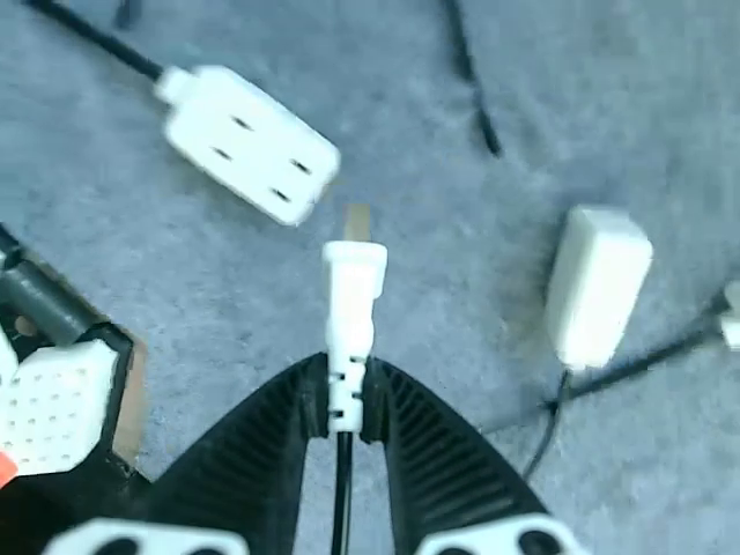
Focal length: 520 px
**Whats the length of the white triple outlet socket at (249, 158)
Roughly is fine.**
About 62 mm.

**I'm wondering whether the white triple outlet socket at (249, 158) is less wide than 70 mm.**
Yes.

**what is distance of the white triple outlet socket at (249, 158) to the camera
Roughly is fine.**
About 166 mm.

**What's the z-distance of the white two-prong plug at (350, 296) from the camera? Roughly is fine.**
About 130 mm.

